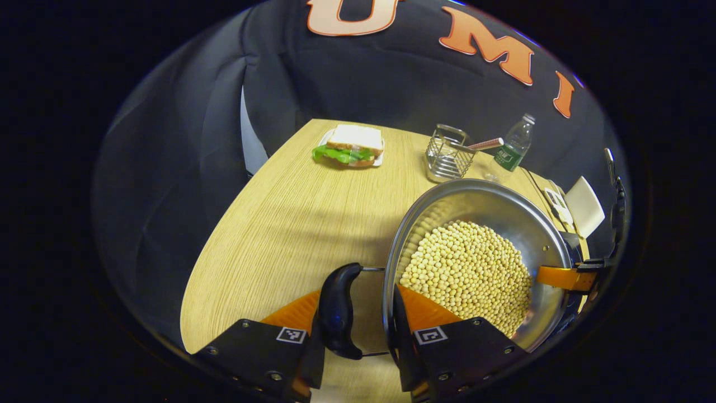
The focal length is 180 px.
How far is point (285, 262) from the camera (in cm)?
17.7
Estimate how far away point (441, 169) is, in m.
0.295
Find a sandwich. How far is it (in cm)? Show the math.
Location: (354, 144)
Opposite edges: (326, 141), (383, 150)
Span in the image = sqrt((383 - 326)^2 + (150 - 141)^2) = 58 px
Physical span ≈ 9.5 cm
Distance from the camera = focal length * physical span / span in the image = 180 * 9.5 / 58 = 29.5 cm
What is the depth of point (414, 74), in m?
0.349
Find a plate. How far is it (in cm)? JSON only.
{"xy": [378, 164], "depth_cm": 30.4}
